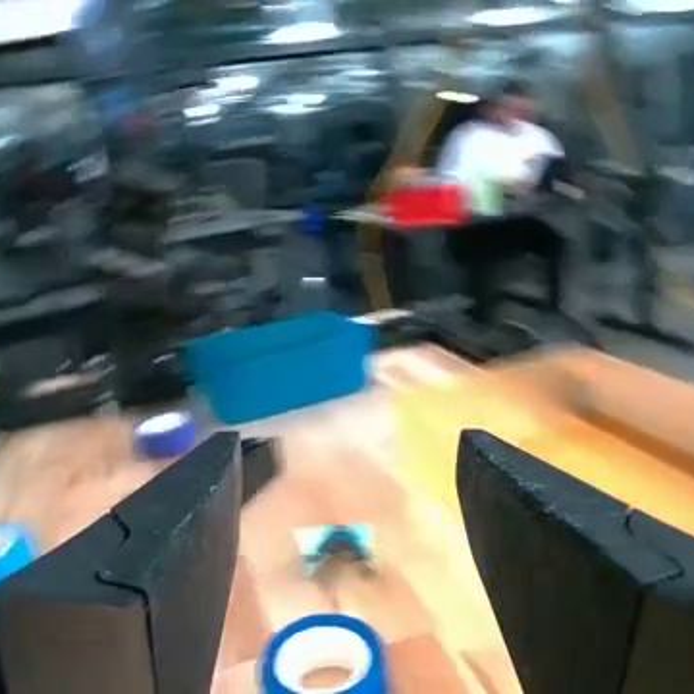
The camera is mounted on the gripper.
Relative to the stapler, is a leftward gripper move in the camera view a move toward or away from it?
toward
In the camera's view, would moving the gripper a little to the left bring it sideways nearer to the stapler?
yes
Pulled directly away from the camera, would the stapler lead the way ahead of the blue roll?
yes
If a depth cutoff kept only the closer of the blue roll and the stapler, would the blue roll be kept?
yes
